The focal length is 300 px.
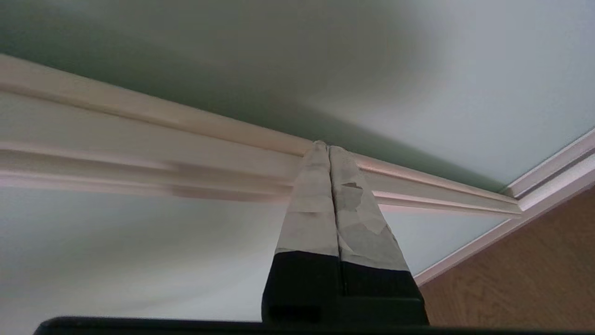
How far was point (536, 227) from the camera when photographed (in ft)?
1.677

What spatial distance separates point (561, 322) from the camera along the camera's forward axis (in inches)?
18.49

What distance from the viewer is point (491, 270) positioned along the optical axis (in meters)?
0.549

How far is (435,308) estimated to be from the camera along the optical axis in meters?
0.607

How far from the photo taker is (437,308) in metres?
0.600

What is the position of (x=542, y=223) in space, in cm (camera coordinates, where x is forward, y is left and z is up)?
(50.5, -41.8, -9.4)

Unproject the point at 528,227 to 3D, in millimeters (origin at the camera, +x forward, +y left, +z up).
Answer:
(520, -405, -104)

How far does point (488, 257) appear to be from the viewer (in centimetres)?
55.7

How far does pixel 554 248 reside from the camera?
49.0 cm

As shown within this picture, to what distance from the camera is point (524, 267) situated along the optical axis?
514 millimetres

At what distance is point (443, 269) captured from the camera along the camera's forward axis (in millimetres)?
620
